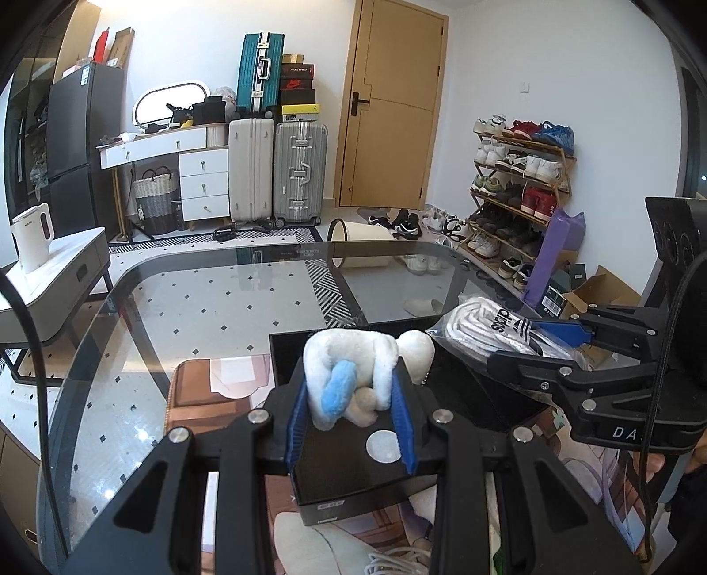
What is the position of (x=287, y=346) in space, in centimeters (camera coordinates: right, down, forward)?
(-4.4, 3.6, 18.1)

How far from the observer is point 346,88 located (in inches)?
70.15

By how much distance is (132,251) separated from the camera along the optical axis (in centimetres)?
135.4

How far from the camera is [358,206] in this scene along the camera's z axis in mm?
2448

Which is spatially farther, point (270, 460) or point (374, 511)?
point (374, 511)

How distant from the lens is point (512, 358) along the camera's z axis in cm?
12.5

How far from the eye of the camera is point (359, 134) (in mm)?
2051

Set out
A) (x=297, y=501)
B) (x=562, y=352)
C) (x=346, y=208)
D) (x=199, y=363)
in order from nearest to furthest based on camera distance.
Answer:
1. (x=297, y=501)
2. (x=562, y=352)
3. (x=199, y=363)
4. (x=346, y=208)

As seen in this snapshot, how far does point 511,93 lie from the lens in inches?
51.28

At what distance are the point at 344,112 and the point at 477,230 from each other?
1447mm

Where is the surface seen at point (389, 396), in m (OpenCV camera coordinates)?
(0.016, 0.043, 0.106)

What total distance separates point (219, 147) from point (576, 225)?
2.136m

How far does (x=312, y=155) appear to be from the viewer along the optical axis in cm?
159.7

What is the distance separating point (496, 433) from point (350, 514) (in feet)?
0.384

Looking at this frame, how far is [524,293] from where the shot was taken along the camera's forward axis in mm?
1319

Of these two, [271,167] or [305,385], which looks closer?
[305,385]

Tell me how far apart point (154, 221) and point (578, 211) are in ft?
9.036
